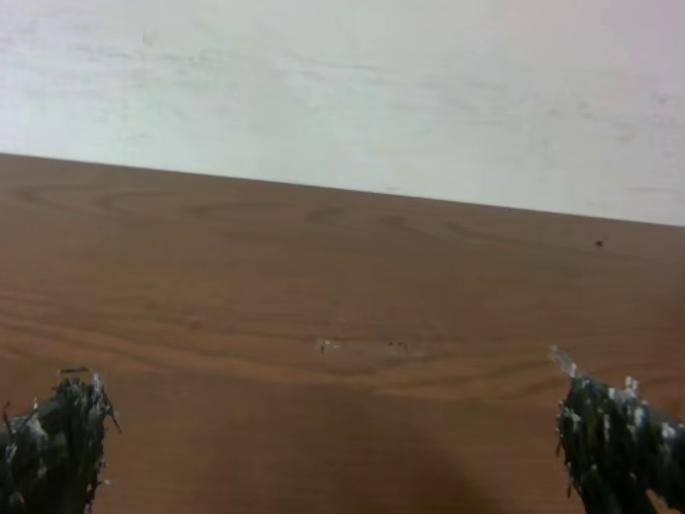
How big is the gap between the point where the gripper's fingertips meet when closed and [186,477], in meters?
0.199

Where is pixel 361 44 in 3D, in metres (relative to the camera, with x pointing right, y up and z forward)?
(0.022, 0.245, 0.535)

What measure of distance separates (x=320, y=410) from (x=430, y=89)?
41.5cm

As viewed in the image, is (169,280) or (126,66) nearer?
(169,280)

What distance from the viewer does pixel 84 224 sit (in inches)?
18.18

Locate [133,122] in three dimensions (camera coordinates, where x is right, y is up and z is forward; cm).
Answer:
(-26.4, 17.0, 56.9)

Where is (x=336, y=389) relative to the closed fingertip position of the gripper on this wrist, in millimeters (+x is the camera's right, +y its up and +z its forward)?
(0, -58, 229)

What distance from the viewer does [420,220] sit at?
573mm

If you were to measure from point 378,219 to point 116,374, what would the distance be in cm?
34.6

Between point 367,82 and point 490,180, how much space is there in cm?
20.9

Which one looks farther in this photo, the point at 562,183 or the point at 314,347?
the point at 562,183

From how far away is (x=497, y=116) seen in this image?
58.0 centimetres

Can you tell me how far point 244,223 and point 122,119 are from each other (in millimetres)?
225

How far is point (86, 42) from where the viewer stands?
52.2 cm

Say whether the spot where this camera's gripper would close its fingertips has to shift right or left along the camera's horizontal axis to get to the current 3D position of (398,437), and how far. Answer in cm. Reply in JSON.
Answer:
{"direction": "right", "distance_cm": 4.0}

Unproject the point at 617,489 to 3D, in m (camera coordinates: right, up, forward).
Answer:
(0.048, -0.041, 0.084)

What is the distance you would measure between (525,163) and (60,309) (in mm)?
551

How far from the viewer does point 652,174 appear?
2.044 feet

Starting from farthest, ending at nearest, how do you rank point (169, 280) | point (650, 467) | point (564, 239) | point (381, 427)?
point (564, 239)
point (169, 280)
point (381, 427)
point (650, 467)

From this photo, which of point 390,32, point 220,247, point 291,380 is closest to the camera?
point 291,380

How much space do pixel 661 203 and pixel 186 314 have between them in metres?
0.634

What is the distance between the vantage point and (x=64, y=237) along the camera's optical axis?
0.439 meters

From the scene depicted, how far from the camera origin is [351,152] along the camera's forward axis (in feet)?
1.960

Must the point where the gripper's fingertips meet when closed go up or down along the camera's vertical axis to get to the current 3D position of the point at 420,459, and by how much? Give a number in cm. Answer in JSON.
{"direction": "down", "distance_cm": 9.0}

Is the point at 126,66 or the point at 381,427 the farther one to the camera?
the point at 126,66

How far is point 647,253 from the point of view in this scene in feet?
1.893

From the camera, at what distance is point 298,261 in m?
0.457
